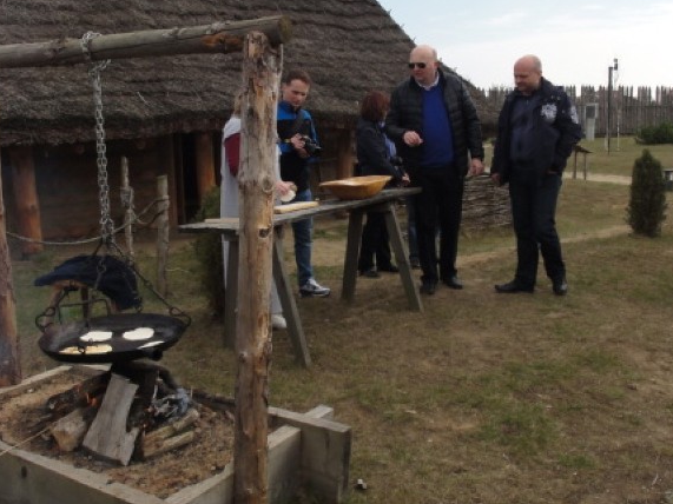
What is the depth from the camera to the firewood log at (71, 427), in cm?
278.7
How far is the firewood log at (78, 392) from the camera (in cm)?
302.3
